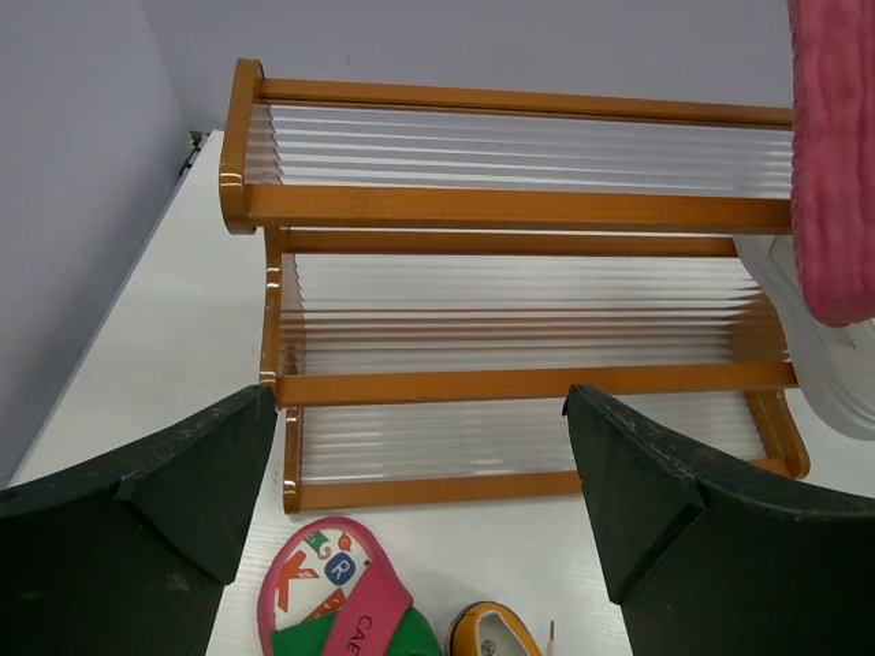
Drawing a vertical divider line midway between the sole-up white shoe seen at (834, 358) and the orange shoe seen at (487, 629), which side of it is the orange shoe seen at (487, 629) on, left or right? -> Left
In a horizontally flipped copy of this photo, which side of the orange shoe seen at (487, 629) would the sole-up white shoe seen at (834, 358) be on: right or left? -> Left
